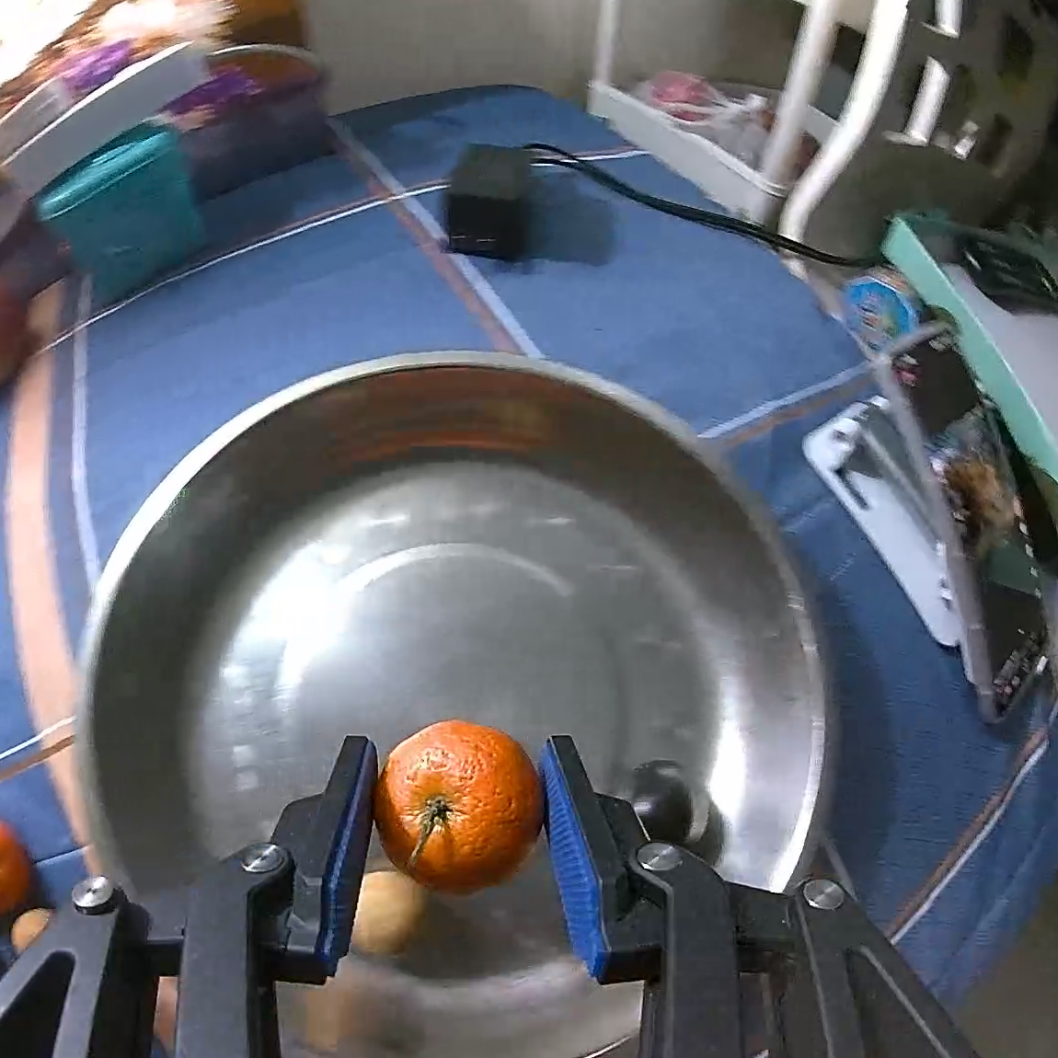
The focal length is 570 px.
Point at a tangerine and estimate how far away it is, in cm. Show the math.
Location: (456, 795)
Edge pixels: (382, 768), (533, 843)
Apparent size = √((533 - 382)² + (843 - 768)²) = 169 px
Physical size ≈ 3.4 cm
Depth = focal length · physical size / apparent size = 570 · 3.4 / 169 = 11.5 cm
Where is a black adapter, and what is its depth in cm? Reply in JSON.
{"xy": [488, 197], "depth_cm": 20.8}
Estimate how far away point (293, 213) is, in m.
0.264
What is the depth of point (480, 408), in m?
0.189
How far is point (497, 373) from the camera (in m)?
0.181
